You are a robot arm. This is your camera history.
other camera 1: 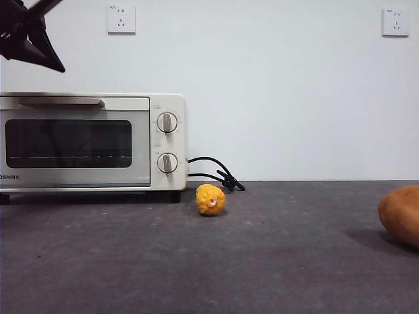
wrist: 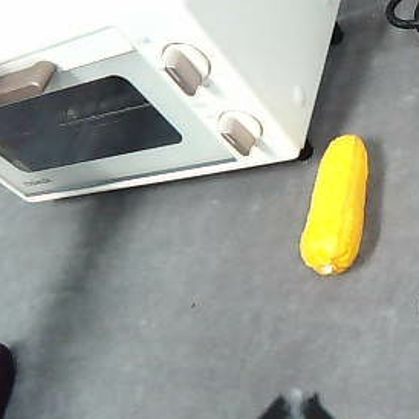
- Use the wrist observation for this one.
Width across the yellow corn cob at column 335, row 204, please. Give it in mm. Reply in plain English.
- Best guess: 45mm.
